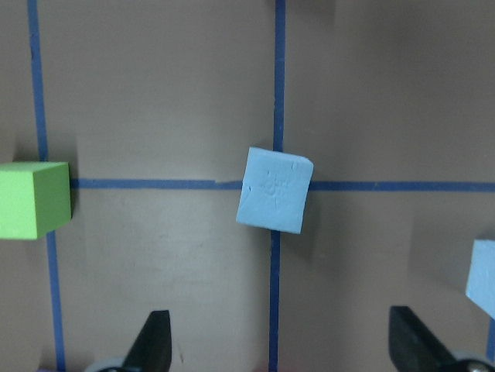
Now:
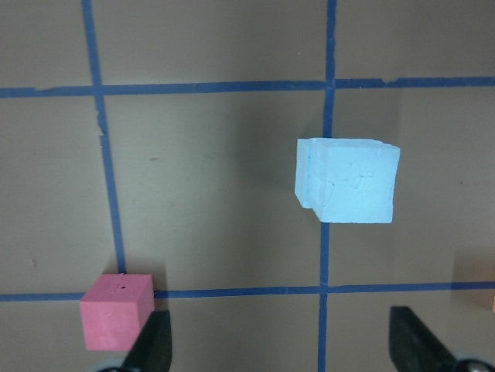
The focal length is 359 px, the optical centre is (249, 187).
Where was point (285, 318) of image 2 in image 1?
out of view
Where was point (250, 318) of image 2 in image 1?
out of view
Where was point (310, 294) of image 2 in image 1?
out of view
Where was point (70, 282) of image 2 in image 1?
out of view
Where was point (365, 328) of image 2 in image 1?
out of view
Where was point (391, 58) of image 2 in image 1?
out of view
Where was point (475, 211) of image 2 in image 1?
out of view
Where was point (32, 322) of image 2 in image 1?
out of view
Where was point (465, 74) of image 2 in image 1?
out of view
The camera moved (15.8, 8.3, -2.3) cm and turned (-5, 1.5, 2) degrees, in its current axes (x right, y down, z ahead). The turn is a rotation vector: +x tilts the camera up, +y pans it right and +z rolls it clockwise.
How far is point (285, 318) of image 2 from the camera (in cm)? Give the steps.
Match in image 1: out of view, so can't triangulate
Depth by eye ≈ 46.0 cm
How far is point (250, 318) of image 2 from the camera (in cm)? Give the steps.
Match in image 1: out of view, so can't triangulate
Depth by eye ≈ 45.9 cm
